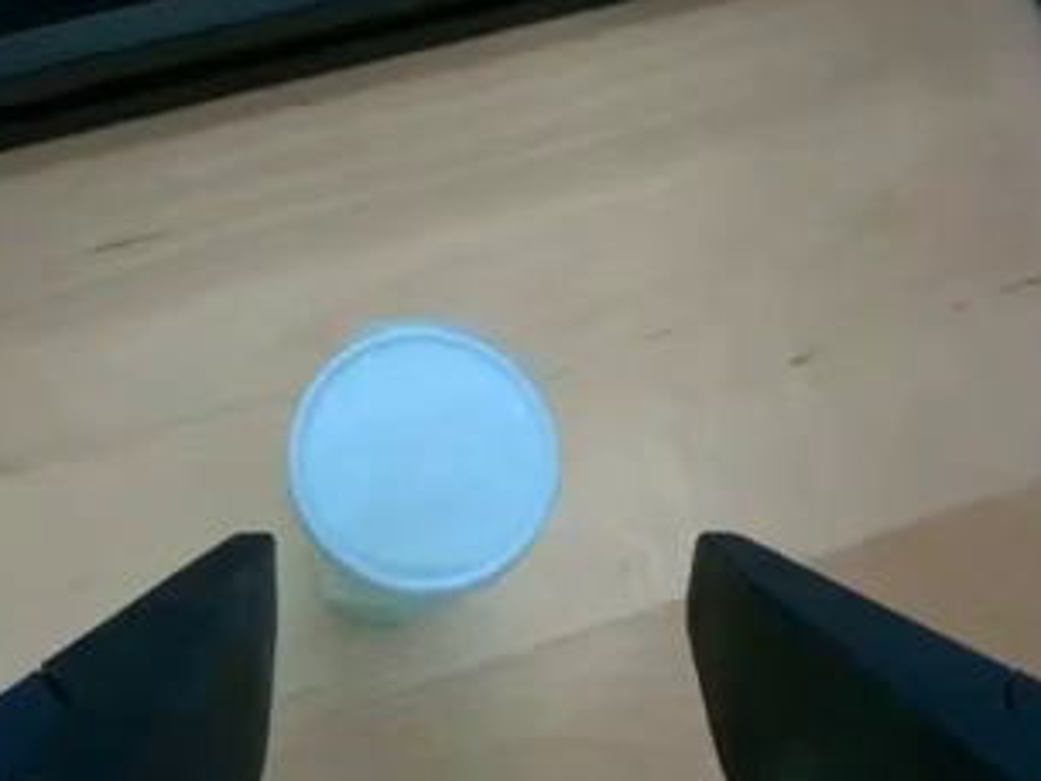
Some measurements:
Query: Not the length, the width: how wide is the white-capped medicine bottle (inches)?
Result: 1.0 inches
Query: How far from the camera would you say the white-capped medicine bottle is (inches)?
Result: 4.1 inches
